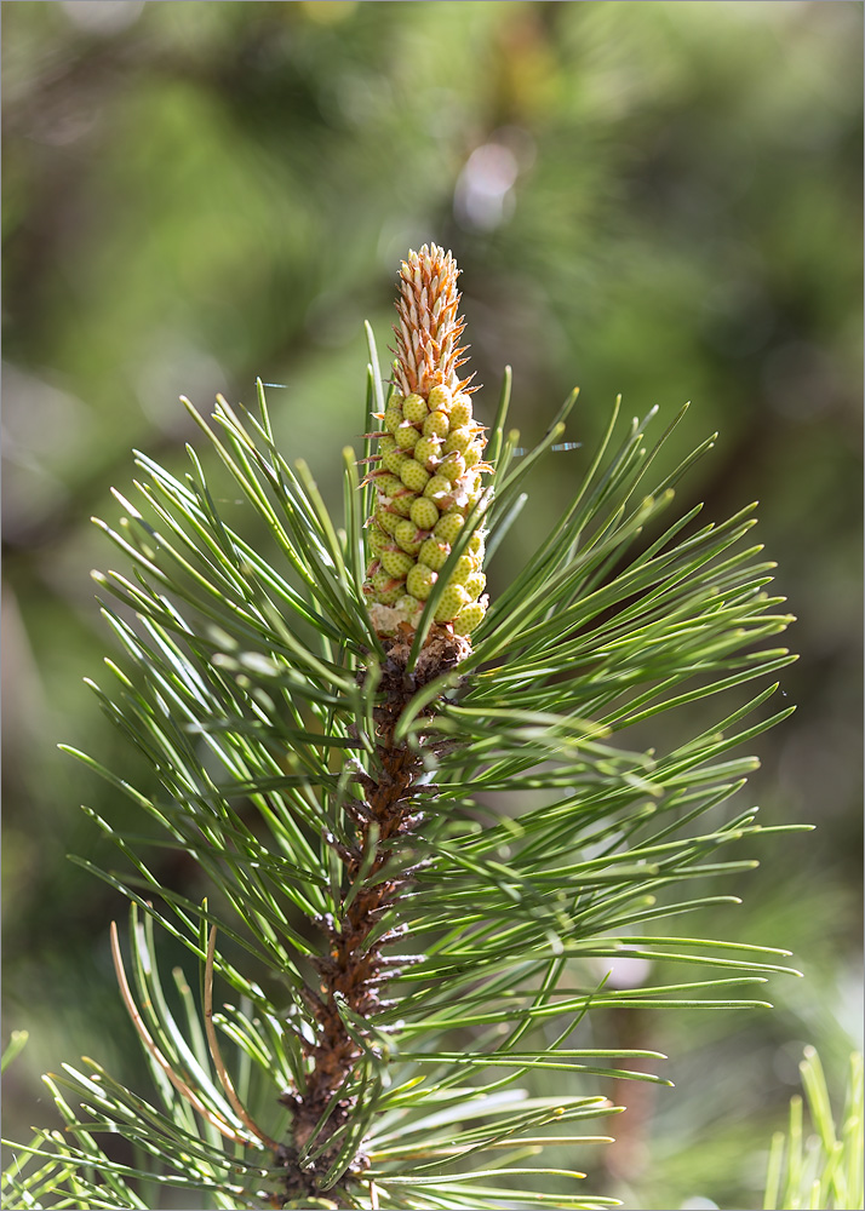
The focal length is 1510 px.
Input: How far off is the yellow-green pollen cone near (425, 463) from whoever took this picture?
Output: 194 mm
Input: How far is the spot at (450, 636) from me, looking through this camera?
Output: 197 mm
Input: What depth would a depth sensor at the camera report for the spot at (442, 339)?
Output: 194 mm
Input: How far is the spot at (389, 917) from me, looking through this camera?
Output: 197 mm
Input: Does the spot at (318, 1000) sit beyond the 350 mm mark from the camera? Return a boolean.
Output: false
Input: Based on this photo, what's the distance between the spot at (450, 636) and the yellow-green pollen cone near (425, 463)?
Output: 23 mm
